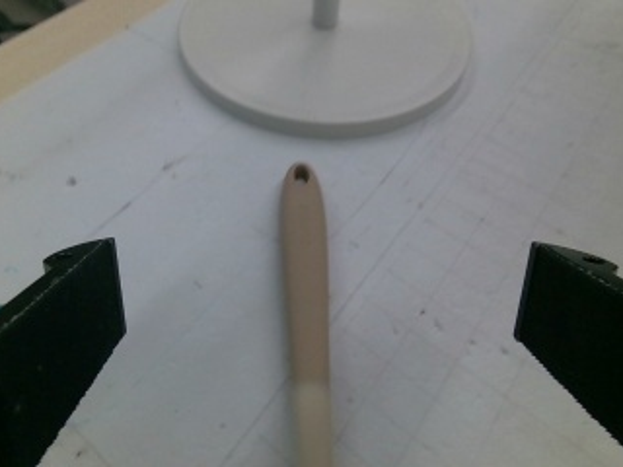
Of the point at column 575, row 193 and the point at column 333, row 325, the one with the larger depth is the point at column 575, row 193.
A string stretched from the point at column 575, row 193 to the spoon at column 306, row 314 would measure 177 mm.
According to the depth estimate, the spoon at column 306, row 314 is 182 mm from the camera.
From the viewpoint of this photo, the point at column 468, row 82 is 298 mm away.
